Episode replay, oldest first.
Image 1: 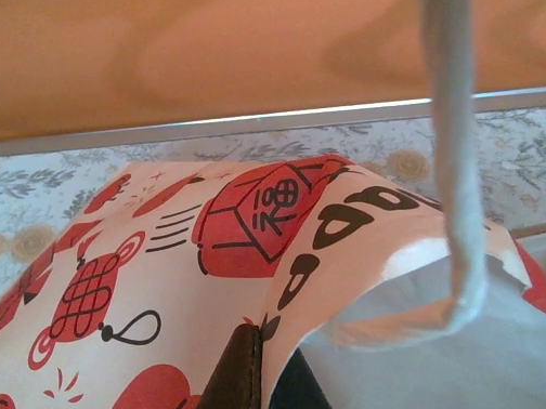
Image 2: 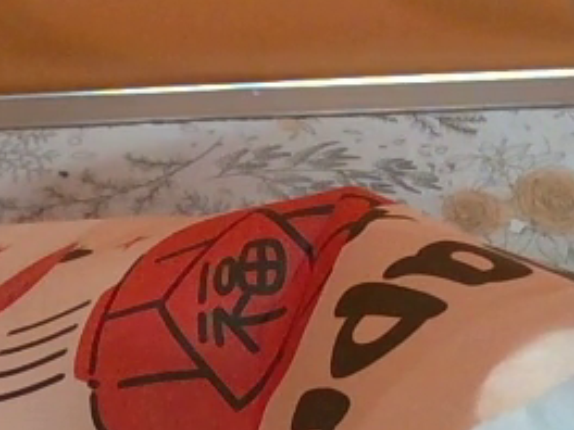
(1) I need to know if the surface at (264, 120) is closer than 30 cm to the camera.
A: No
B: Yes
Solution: A
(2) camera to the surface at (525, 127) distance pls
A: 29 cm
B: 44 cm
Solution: B
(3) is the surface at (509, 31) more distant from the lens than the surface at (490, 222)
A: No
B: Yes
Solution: B
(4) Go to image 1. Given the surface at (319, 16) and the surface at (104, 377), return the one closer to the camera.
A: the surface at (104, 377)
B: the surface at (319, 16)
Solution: A
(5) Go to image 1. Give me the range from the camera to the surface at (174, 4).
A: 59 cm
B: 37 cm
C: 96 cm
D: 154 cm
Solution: B
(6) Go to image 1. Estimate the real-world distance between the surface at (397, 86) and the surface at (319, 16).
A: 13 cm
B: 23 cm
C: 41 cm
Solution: A
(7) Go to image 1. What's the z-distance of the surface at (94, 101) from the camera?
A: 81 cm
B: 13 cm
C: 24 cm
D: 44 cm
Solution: D
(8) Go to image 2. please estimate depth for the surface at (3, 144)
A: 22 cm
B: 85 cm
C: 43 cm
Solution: C
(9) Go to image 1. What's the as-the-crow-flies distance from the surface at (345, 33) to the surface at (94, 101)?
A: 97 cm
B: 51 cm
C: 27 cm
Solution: C
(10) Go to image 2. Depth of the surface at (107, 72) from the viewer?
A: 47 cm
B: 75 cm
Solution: A
